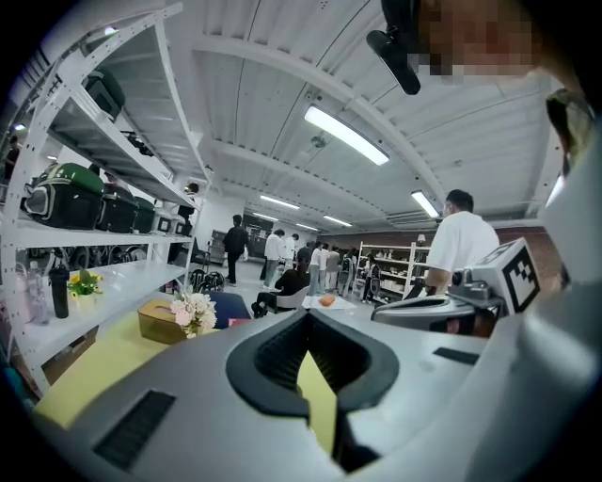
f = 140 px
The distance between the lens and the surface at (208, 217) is 177 in.
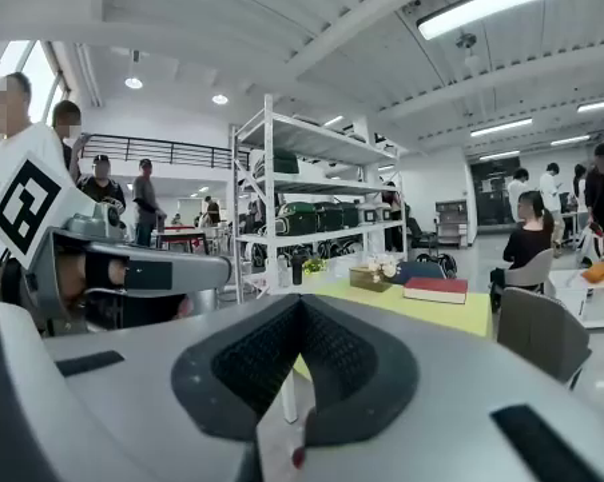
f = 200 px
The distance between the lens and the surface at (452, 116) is 112 in.
